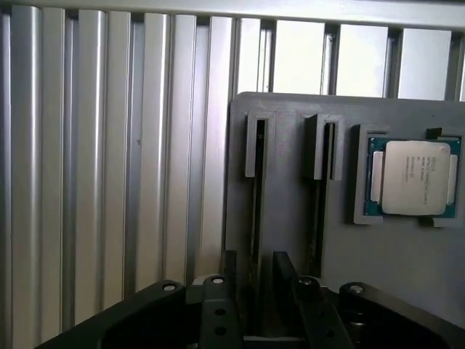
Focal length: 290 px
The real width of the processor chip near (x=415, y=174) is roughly 1.5 inches.
